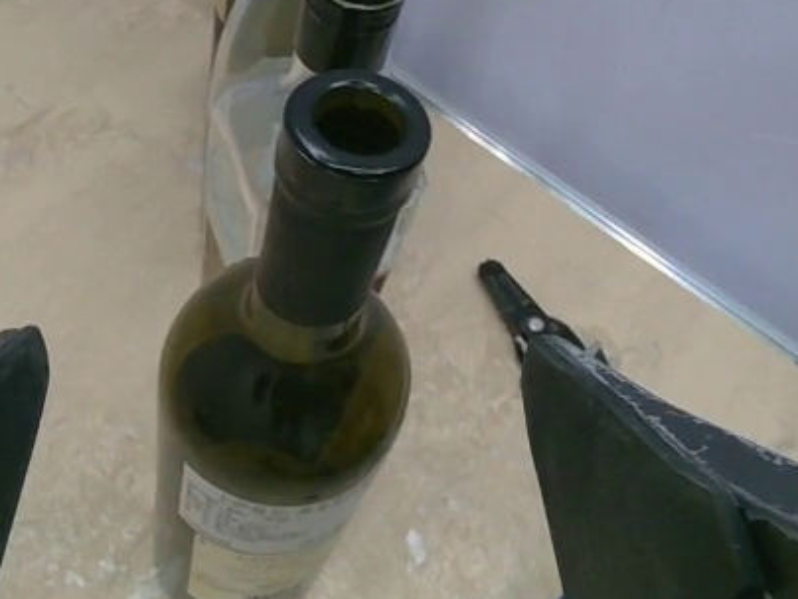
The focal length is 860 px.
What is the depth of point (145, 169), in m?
0.523
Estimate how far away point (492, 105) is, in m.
0.632
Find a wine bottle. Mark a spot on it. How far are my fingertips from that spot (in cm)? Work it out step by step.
Where the fingertips would meet: pixel (282, 352), depth ≈ 14.8 cm
Wine bottle: pixel (281, 376), depth ≈ 21.8 cm
Ahead = object depth - fingertip depth = 21.8 - 14.8 = 7.0 cm
Right of the fingertips ≈ -0.4 cm
Down from the fingertips ≈ 1.8 cm
Straight-line distance = √(ahead² + right² + down²) = √(7.0² + (-0.4)² + 1.8²) = 7.2 cm
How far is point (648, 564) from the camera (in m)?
0.092
